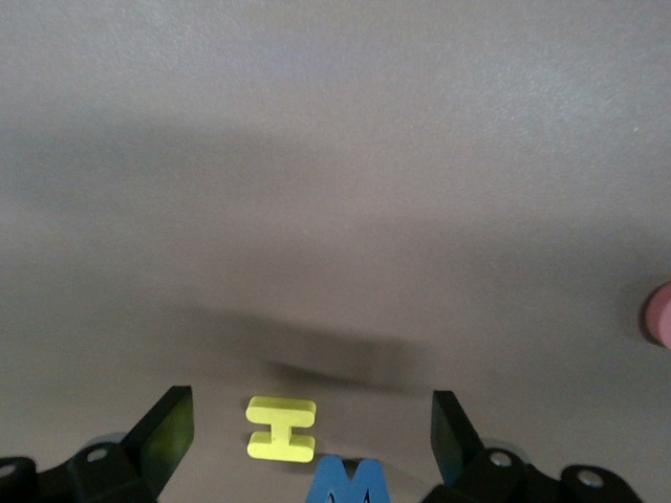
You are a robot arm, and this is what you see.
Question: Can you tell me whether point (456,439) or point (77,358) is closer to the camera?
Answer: Comparing how far point (456,439) and point (77,358) are from the camera, the nearer is point (456,439).

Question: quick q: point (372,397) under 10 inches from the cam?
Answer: yes

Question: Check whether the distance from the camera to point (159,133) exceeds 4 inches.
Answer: yes

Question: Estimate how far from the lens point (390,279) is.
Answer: The photo places point (390,279) at a depth of 6.7 inches.

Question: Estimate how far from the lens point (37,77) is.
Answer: The depth of point (37,77) is 6.1 inches.

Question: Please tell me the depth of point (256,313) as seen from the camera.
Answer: Looking through the camera, point (256,313) is about 7.1 inches away.

